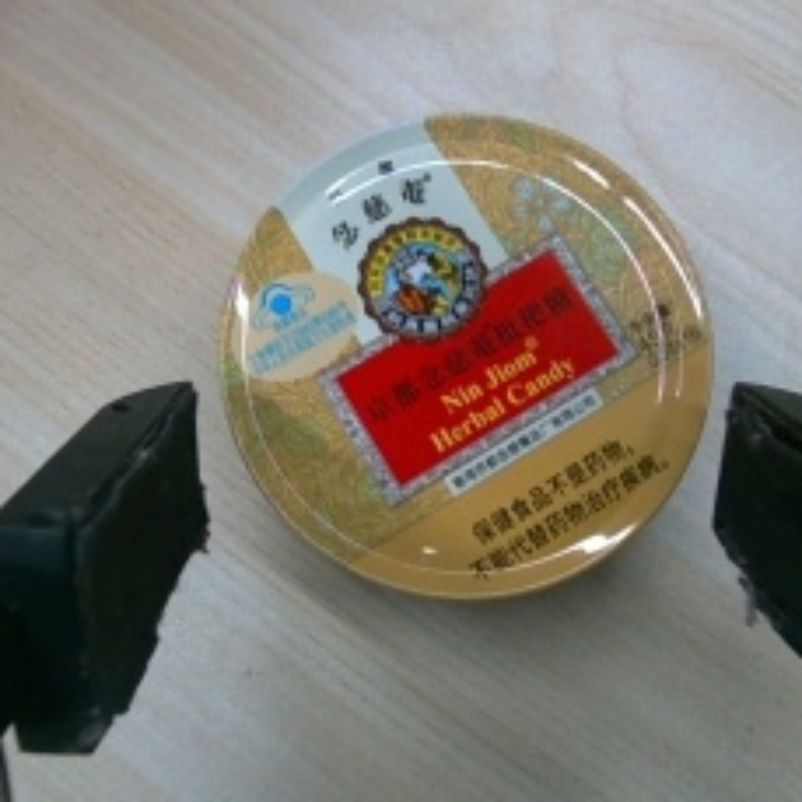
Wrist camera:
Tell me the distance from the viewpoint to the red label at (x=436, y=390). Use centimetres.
Roughly 10.7 cm from the viewpoint.
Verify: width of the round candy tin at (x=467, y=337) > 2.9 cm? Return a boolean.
True
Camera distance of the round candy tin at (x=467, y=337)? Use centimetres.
Close to 10.8 cm.
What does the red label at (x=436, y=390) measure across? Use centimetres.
Maybe 1.4 cm.
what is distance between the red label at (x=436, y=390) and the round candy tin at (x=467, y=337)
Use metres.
approx 0.009 m
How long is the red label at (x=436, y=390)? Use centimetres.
Somewhere around 3.6 cm.
